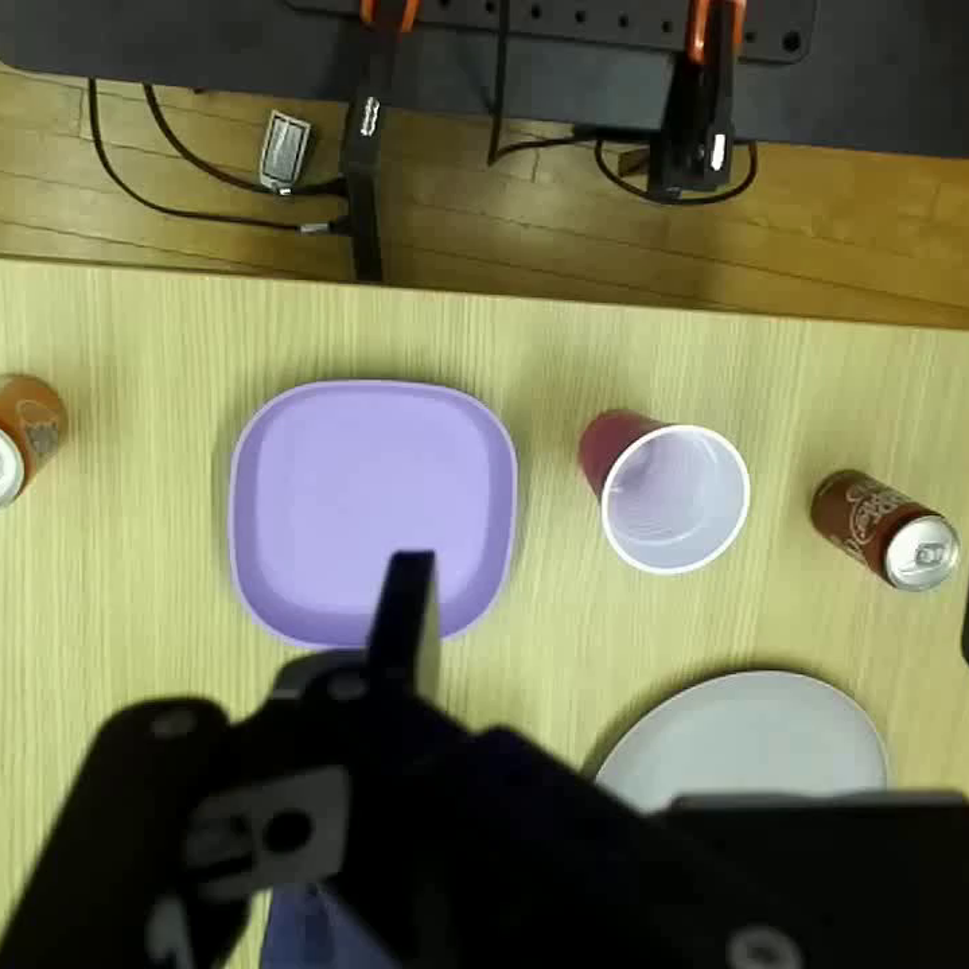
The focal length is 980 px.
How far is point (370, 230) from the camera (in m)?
1.279
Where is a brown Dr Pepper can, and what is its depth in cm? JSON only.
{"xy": [868, 520], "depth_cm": 66.8}
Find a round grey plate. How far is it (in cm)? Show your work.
Pixel: (752, 739)
Endpoints: (614, 746), (874, 726)
Apparent span = sqrt((874 - 614)^2 + (746 - 726)^2) = 261 px
Physical span: about 21.5 cm
Depth = focal length * physical span / apparent span = 980 * 21.5 / 261 = 80.7 cm
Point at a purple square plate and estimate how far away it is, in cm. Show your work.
Pixel: (376, 512)
Endpoints: (228, 514), (516, 514)
Apparent span = 516 - 228 = 288 px
Physical span: about 18.7 cm
Depth = focal length * physical span / apparent span = 980 * 18.7 / 288 = 63.6 cm
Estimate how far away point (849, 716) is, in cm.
78.4
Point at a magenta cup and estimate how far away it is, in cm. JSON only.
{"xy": [677, 498], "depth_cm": 65.0}
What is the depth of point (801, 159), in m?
1.413
